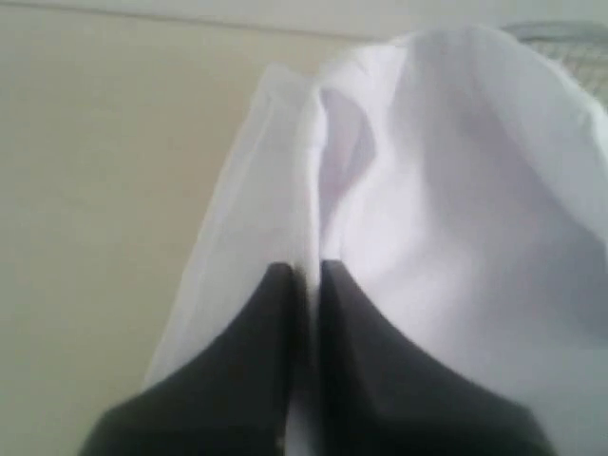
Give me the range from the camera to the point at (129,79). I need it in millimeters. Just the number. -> 282
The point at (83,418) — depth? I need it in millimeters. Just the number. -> 228
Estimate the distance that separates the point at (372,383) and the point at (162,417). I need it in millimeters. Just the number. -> 29
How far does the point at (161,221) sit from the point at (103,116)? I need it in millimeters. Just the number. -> 76
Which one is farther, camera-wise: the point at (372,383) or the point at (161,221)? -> point at (161,221)
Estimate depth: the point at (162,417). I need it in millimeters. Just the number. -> 55
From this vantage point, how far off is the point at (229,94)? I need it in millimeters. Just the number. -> 277
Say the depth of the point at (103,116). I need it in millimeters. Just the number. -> 276
